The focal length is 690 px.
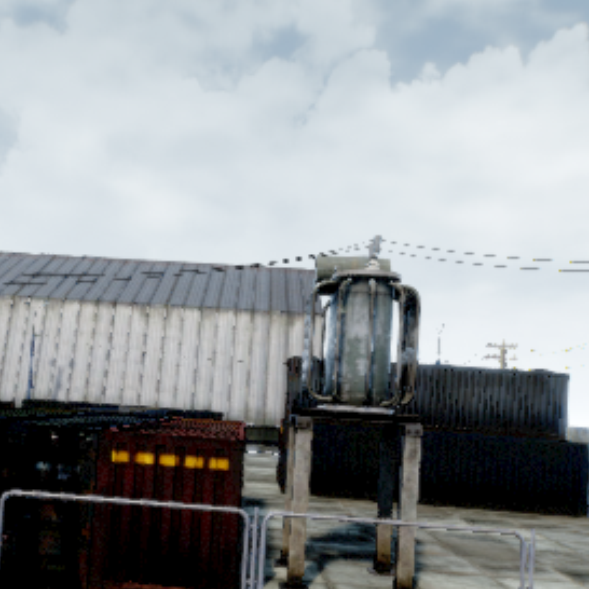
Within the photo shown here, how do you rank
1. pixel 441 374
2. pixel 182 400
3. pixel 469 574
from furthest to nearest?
1. pixel 182 400
2. pixel 441 374
3. pixel 469 574

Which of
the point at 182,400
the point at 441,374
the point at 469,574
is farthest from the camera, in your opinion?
the point at 182,400

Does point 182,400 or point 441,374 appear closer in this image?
point 441,374

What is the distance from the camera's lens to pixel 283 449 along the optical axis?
29.3 meters

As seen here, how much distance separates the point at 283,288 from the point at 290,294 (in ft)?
5.94

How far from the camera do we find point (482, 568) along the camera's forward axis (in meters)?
17.2

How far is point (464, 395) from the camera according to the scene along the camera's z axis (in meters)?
31.9

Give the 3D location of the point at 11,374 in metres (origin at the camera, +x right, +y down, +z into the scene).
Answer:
(-23.20, 6.66, 53.49)

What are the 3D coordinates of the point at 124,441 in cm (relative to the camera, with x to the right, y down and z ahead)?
(-309, 268, 1190)

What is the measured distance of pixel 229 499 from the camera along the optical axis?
11.9 m

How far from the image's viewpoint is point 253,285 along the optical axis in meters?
63.4

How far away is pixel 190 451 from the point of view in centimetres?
1195

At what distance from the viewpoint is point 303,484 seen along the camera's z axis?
1363cm

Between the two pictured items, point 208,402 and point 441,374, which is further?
point 208,402

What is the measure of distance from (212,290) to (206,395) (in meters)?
11.1

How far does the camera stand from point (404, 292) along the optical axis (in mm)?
15389

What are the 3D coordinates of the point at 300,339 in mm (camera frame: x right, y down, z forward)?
(236, 4007, 56581)

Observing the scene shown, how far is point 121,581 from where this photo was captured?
37.7 ft

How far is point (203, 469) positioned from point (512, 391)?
75.5 ft

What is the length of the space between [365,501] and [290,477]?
1346 cm

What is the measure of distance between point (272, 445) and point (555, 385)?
2600cm

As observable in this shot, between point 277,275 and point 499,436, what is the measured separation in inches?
1499
